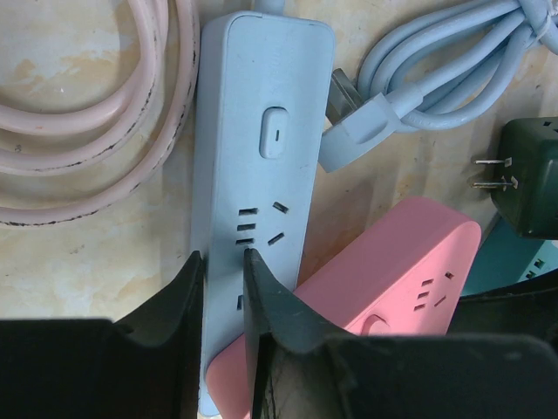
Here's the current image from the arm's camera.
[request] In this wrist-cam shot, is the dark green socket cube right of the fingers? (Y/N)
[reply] Y
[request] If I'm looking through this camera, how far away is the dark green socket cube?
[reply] 19.4 centimetres from the camera.
